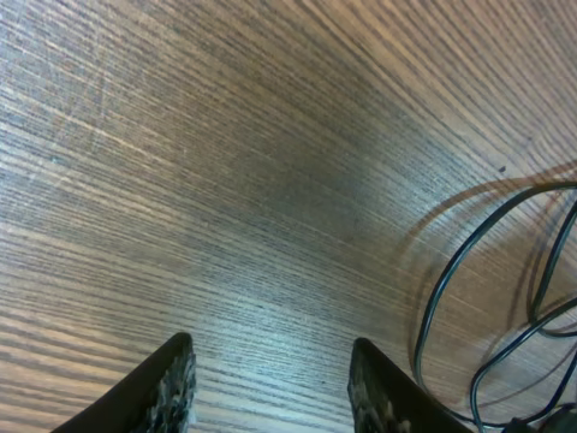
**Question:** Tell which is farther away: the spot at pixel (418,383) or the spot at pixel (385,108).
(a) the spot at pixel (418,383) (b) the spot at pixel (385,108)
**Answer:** a

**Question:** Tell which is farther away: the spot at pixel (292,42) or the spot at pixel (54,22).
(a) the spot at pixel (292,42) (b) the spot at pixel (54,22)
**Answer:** a

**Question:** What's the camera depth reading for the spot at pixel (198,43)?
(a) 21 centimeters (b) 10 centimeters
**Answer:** b

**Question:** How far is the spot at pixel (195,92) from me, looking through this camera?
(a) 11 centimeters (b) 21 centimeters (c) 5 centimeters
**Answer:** a

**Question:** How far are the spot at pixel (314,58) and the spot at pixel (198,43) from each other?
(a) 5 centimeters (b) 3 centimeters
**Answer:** b

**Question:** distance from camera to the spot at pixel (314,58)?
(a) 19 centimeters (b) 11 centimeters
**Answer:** b

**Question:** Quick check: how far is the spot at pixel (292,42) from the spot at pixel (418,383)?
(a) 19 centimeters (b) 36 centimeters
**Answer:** a

